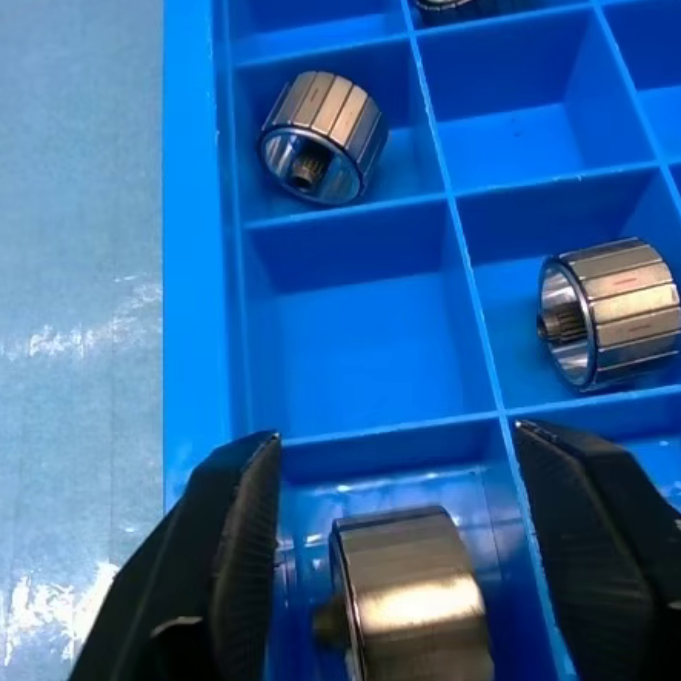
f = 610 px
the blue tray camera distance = 182 mm
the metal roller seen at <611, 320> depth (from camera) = 134 mm
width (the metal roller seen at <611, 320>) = 33 mm
